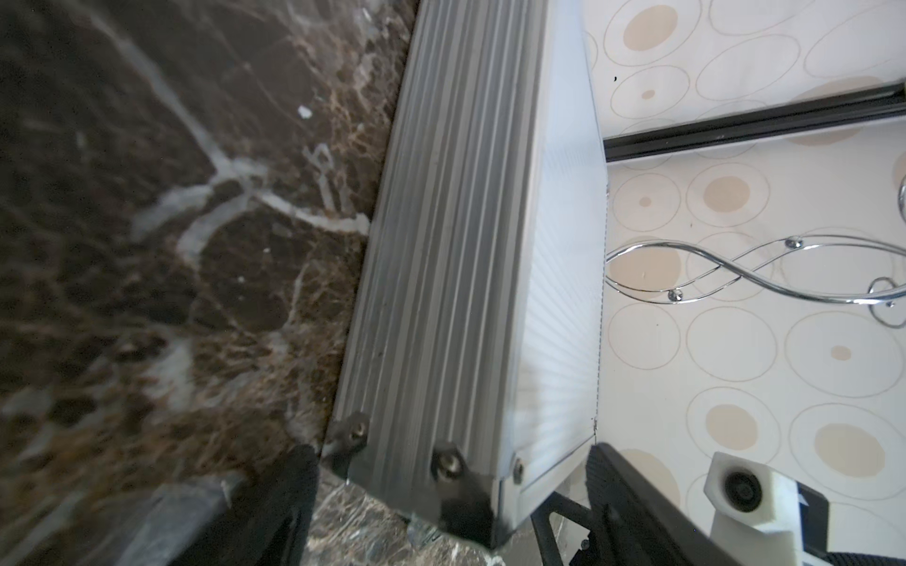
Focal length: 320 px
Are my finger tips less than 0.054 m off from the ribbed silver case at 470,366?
Yes.

